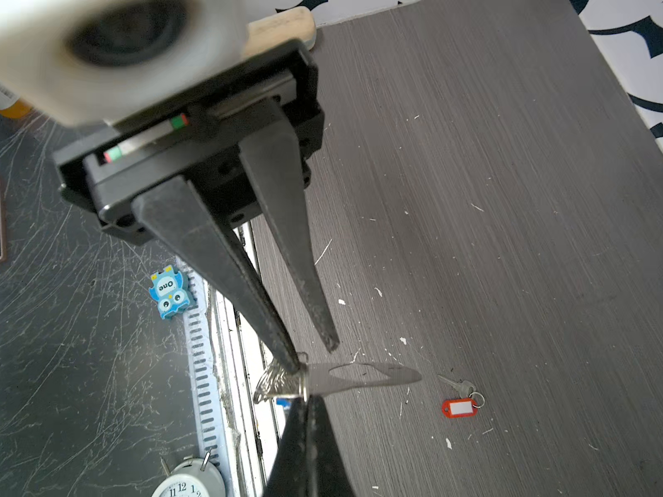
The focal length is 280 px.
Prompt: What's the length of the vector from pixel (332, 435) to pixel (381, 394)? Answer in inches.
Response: 14.6

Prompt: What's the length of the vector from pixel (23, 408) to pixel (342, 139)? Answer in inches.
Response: 25.1

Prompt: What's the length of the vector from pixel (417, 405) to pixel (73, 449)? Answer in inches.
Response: 19.5

